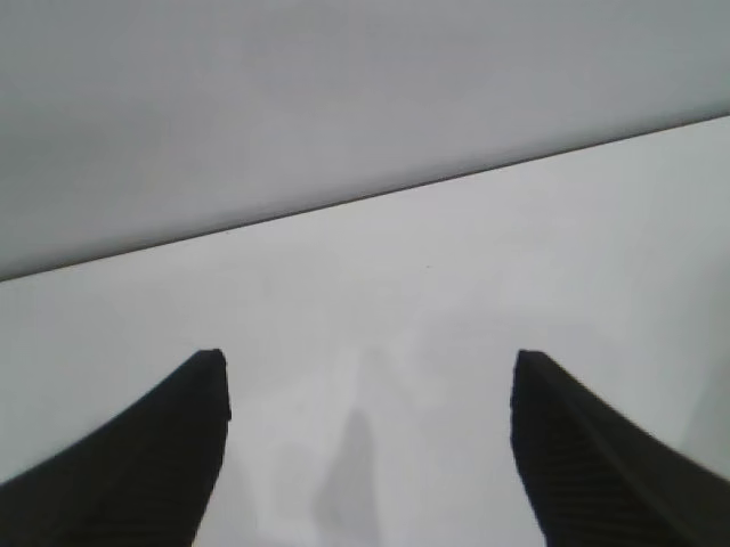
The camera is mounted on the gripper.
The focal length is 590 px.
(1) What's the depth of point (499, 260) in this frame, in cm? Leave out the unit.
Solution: 30.5
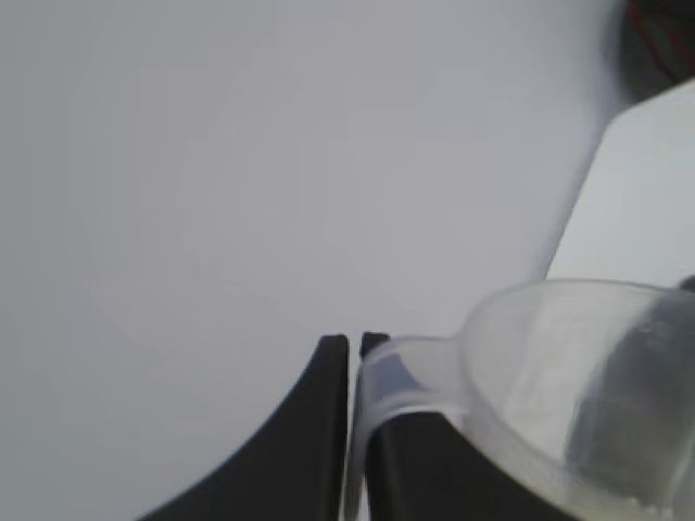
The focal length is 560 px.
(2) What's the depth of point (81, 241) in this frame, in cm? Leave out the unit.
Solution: 34.8
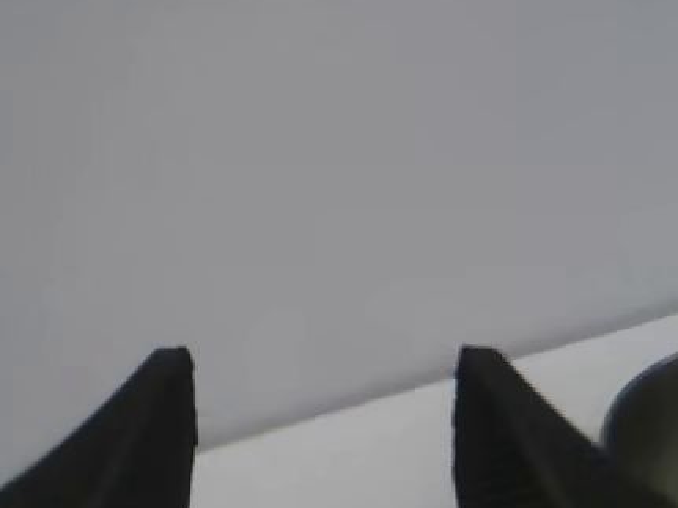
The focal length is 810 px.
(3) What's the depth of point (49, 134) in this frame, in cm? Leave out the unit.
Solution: 40.4
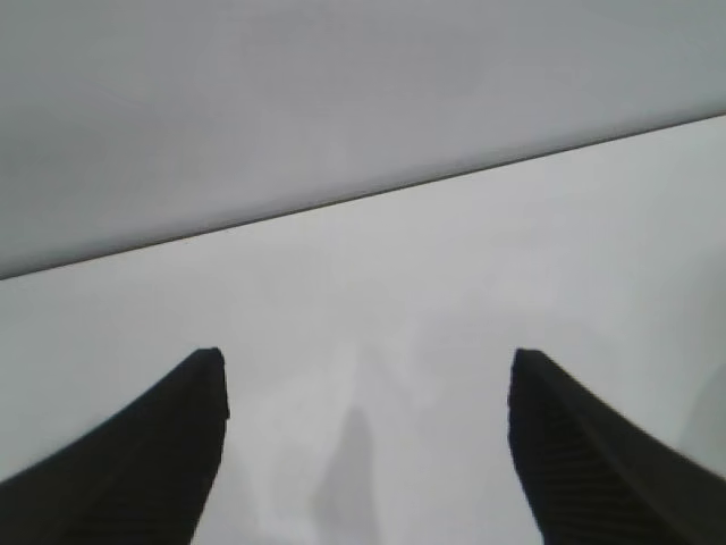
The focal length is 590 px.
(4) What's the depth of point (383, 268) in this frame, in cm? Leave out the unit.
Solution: 29.4
